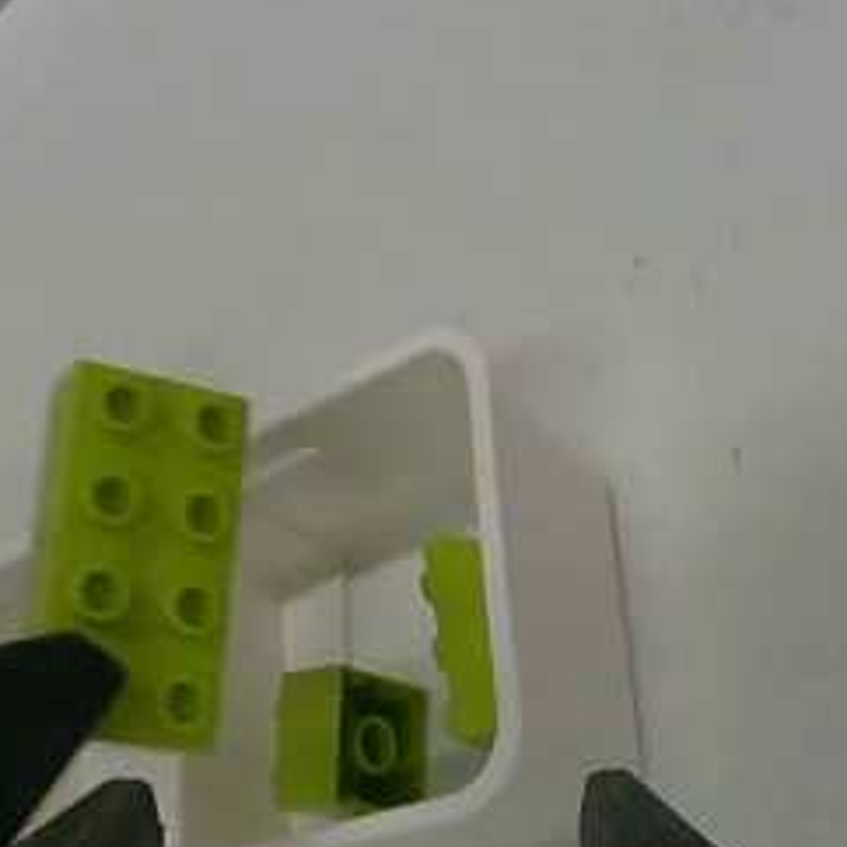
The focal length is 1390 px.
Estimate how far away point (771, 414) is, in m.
0.29
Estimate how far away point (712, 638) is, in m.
0.29
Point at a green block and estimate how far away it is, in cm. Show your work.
Pixel: (134, 561)
Edge pixels: (116, 740), (152, 377)
Size in pixels = √((152 − 116)² + (740 − 377)²) = 365 px
Actual size ≈ 6.1 cm
Distance = focal length × actual size / size in pixels = 1390 × 6.1 / 365 = 23.2 cm
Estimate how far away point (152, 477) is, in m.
0.23
